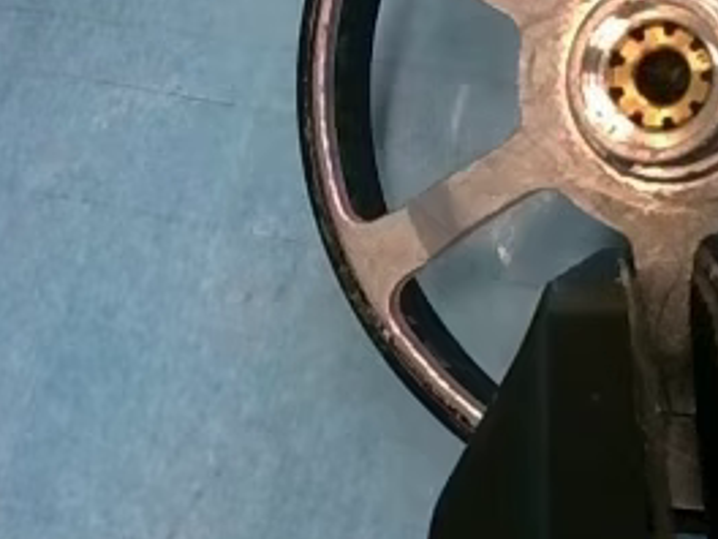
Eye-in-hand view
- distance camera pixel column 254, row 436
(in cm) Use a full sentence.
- The range from the camera to pixel column 254, row 436 is 13.9 cm.
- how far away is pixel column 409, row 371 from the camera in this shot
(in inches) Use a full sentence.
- In camera coordinates, pixel column 409, row 371 has a depth of 4.4 in.
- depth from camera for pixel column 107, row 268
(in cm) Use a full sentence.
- Pixel column 107, row 268 has a depth from the camera of 14.8 cm.
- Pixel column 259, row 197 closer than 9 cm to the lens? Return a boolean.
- False
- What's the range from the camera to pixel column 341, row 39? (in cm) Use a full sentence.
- From the viewpoint of this photo, pixel column 341, row 39 is 11.0 cm away.
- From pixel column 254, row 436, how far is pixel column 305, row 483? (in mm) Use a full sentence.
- Going straight from pixel column 254, row 436 to pixel column 305, row 483 covers 9 mm.
